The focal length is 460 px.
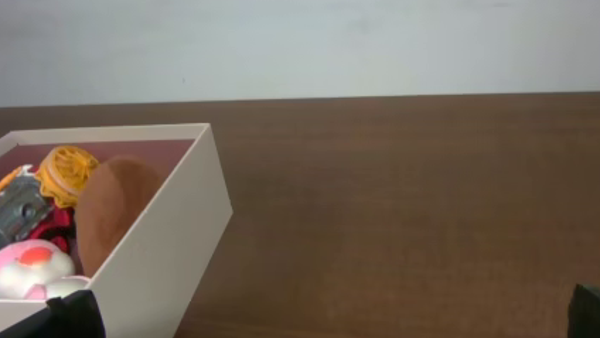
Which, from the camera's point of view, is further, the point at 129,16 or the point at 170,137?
the point at 129,16

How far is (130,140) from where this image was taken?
405 millimetres

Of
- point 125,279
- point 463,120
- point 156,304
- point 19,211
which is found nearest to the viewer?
point 125,279

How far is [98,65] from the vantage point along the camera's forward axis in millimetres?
689

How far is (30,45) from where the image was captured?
0.69 meters

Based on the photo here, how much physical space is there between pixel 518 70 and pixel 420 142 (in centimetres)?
18.4

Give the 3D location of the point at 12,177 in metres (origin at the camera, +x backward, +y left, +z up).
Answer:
(-0.378, 0.230, -0.006)

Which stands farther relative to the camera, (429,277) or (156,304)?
(429,277)

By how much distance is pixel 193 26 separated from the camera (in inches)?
24.55

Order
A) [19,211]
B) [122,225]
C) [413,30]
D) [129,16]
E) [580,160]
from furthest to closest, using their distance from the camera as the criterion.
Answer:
1. [129,16]
2. [413,30]
3. [580,160]
4. [19,211]
5. [122,225]

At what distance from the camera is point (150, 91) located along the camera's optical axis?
0.69 meters

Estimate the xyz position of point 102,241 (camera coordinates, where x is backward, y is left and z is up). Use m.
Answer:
(-0.324, 0.135, -0.049)

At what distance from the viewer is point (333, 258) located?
364 mm

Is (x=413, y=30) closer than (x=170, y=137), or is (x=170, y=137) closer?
(x=170, y=137)

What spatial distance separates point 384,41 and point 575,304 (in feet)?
1.73

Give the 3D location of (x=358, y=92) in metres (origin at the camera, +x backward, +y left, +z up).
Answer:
(-0.625, -0.081, 0.105)

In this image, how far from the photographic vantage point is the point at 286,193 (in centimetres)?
44.8

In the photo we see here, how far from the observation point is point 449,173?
1.447 feet

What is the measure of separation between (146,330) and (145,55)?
1.556ft

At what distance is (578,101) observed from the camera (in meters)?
0.53

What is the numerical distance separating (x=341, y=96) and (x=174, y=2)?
0.845 feet

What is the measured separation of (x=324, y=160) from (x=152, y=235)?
23.7 centimetres

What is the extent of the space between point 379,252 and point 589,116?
32.5cm
